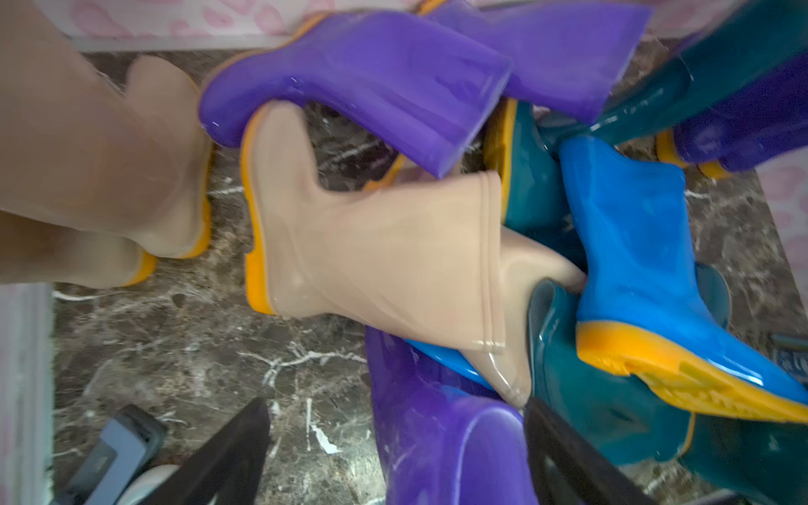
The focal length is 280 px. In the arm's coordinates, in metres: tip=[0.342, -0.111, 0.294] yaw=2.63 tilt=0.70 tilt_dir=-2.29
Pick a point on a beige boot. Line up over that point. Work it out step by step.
Beige boot: at (371, 253)
Spot straight below the gripper: (359, 341)
Gap right in the picture ≈ 0.005 m
Gap up in the picture ≈ 0.087 m
Picture right, in the arm's axes = (cos(yaw), sin(yaw)) = (cos(2.63), sin(2.63)) = (-0.872, 0.490)
Picture up, in the arm's axes = (-sin(yaw), cos(yaw)) = (-0.490, -0.872)
Move = gap right · picture right + gap up · picture up = 0.005 · (-0.872, 0.490) + 0.087 · (-0.490, -0.872) = (-0.047, -0.073) m
Goal = tip + move = (0.342, -0.111) + (-0.047, -0.073) = (0.295, -0.184) m
Distance to move = √((-0.047)² + (-0.073)²) = 0.087 m
Lined up before the move (within 0.02 m)? 0.087 ≥ 0.02, so no
